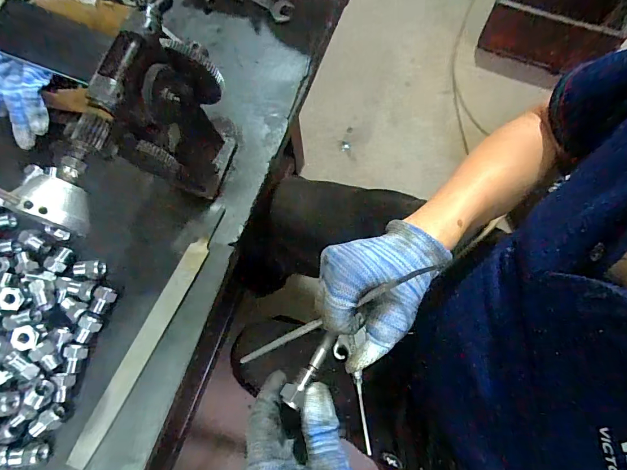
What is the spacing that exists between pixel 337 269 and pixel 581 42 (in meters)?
1.31

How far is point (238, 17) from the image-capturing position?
0.52 meters

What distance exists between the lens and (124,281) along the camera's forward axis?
40.4 cm

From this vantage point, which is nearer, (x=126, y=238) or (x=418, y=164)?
(x=126, y=238)

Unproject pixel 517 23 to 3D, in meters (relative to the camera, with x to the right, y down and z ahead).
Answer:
(0.594, -0.614, 1.110)

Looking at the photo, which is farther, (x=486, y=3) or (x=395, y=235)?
(x=486, y=3)

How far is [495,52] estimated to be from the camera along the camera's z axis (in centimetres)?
118.4

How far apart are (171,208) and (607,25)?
4.369ft

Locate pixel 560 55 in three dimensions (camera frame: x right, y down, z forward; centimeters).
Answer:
(75.1, -54.5, 116.2)

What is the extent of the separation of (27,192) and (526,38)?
134.1cm

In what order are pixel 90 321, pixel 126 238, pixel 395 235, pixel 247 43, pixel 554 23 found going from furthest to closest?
1. pixel 554 23
2. pixel 247 43
3. pixel 126 238
4. pixel 90 321
5. pixel 395 235

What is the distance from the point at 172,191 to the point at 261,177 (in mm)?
106

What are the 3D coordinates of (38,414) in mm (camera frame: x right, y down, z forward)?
(-277, 180, 349)

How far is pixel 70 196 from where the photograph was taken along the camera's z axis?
0.25m

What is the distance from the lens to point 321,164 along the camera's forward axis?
43.96 inches

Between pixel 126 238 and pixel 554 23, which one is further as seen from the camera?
pixel 554 23

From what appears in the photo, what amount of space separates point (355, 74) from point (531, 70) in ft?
1.84

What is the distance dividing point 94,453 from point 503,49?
4.585 feet

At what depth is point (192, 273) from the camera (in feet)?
1.32

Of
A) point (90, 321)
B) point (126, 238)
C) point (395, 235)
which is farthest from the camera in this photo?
point (126, 238)

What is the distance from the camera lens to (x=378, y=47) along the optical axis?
1.21 metres

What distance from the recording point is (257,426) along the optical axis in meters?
0.24

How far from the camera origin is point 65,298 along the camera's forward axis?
1.265 feet
